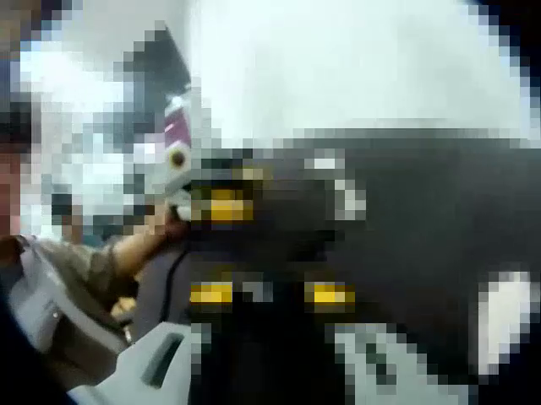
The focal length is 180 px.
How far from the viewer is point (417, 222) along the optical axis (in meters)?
0.12

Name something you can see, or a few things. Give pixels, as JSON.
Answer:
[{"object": "white case", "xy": [504, 321]}]

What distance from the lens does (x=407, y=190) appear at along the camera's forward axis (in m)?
0.16

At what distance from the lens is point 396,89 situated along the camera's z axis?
0.32 metres

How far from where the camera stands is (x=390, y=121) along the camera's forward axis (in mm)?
401

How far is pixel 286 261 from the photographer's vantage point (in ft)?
0.49

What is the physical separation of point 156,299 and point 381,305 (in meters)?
0.24

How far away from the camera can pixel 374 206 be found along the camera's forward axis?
0.550ft

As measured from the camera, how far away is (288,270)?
0.14 m

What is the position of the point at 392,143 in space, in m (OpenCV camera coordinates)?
(0.260, -0.130, 0.299)

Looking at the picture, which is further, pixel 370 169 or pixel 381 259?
pixel 370 169

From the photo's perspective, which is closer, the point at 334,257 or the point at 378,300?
the point at 378,300

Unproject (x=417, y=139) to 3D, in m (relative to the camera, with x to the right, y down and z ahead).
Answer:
(0.305, -0.135, 0.260)

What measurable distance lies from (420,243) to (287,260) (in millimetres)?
116

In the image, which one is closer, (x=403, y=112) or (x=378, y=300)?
(x=378, y=300)

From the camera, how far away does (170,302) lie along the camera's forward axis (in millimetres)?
157

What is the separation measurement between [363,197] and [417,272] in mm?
121

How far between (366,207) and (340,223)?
0.121ft
